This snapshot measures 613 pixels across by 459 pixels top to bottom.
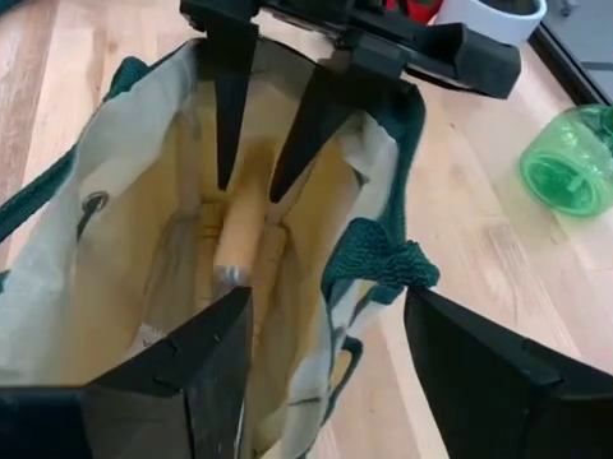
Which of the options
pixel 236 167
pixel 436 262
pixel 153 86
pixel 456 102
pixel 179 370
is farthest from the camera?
pixel 456 102

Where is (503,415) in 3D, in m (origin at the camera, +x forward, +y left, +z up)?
(0.066, -0.031, -0.029)

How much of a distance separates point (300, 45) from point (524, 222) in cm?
27.7

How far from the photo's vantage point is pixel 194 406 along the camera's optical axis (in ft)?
0.20

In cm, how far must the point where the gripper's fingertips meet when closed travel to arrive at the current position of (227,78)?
10.7

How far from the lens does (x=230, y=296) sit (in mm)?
98

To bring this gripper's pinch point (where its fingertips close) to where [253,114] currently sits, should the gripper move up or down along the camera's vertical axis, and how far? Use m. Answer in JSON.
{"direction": "up", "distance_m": 0.077}

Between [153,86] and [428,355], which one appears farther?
[153,86]

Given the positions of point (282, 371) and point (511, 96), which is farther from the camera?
point (511, 96)

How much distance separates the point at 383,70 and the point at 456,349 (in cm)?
11.8

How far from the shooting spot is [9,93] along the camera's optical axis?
1.073ft

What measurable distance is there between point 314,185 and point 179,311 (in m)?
0.11

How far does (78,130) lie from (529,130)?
16.54 inches

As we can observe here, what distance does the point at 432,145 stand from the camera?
38.6cm

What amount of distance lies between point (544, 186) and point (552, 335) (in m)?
0.14

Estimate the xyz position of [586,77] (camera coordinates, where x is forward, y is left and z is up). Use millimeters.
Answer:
(466, -307, 168)

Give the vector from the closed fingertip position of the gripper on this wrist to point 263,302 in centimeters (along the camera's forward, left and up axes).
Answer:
(14.6, 3.2, -2.6)

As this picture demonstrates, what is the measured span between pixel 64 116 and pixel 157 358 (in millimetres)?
331

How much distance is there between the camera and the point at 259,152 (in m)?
0.22

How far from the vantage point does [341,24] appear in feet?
0.55

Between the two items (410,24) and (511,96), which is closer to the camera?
(410,24)

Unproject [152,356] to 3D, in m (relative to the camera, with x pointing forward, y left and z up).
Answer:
(0.067, 0.025, -0.021)

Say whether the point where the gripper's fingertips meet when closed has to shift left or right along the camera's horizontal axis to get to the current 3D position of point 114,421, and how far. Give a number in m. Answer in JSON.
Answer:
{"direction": "left", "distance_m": 0.024}

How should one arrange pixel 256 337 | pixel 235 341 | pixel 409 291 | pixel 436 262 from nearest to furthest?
pixel 235 341
pixel 409 291
pixel 256 337
pixel 436 262

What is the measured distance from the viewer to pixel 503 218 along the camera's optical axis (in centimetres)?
35.4

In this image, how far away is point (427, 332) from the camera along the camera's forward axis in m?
0.09

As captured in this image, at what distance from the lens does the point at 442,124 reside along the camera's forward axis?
406mm
